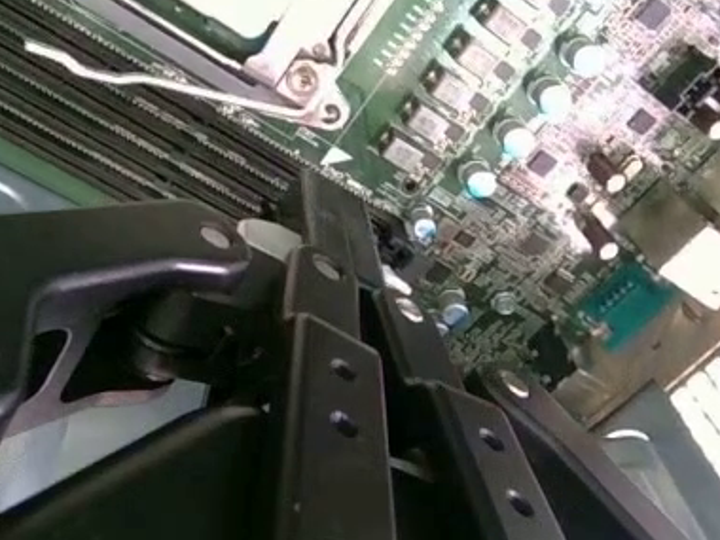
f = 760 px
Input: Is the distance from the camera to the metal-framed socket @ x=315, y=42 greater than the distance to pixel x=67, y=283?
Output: Yes
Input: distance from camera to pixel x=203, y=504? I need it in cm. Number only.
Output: 7.1
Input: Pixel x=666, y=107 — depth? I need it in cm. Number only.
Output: 21.3
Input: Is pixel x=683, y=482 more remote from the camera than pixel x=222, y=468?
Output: Yes
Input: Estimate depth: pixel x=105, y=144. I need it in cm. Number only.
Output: 19.9
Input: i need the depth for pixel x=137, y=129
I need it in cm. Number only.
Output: 19.7
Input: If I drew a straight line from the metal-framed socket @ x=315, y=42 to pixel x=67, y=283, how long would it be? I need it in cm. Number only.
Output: 12.1
